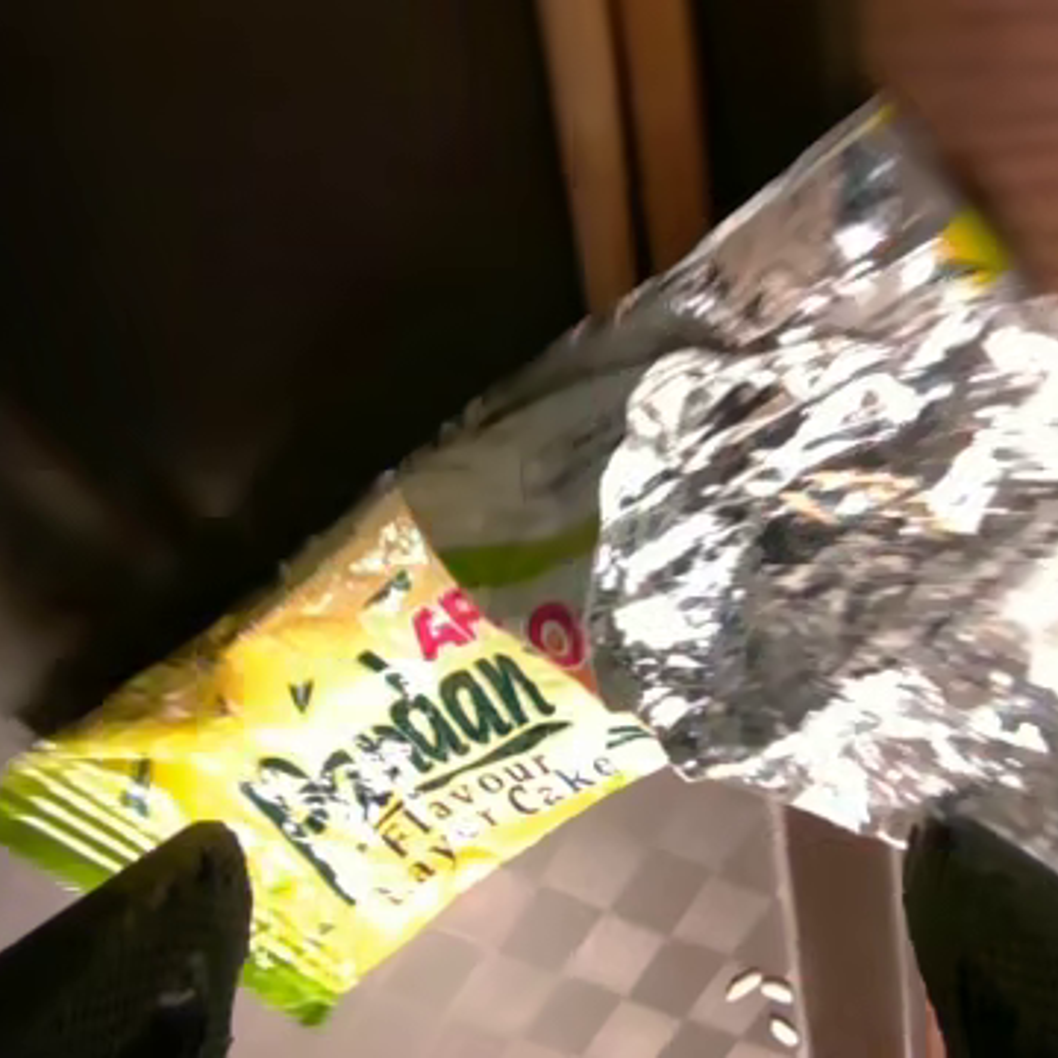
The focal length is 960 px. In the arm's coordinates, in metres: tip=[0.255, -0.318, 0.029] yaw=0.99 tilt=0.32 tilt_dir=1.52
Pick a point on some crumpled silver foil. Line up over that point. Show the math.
Crumpled silver foil: pixel (897, 559)
Spot straight below the gripper: (533, 785)
Error right in the picture ≈ 0.040 m
Error up in the picture ≈ 0.027 m
Picture right, in the arm's axes = (cos(yaw), sin(yaw)) = (cos(0.99), sin(0.99)) = (0.549, 0.836)
Picture up, in the arm's axes = (-sin(yaw), cos(yaw)) = (-0.836, 0.549)
Move = error right × picture right + error up × picture up = 0.040 × (0.549, 0.836) + 0.027 × (-0.836, 0.549) = (-0.001, 0.048) m
New position = tip + move = (0.255, -0.318) + (-0.001, 0.048) = (0.254, -0.270) m
Distance to move = √((-0.001)² + 0.048²) = 0.048 m
Lined up before moving (within 0.02 m)? 0.048 ≥ 0.02, so no
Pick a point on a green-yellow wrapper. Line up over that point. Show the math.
Green-yellow wrapper: pixel (339, 747)
Spot straight below the gripper: (533, 785)
Error right in the picture ≈ -0.020 m
Error up in the picture ≈ 0.006 m
Picture right, in the arm's axes = (cos(yaw), sin(yaw)) = (cos(0.99), sin(0.99)) = (0.549, 0.836)
Picture up, in the arm's axes = (-sin(yaw), cos(yaw)) = (-0.836, 0.549)
Move = error right × picture right + error up × picture up = -0.020 × (0.549, 0.836) + 0.006 × (-0.836, 0.549) = (-0.016, -0.013) m
New position = tip + move = (0.255, -0.318) + (-0.016, -0.013) = (0.239, -0.331) m
Distance to move = √((-0.016)² + (-0.013)²) = 0.021 m
Lined up before moving (within 0.02 m)? 0.021 ≥ 0.02, so no
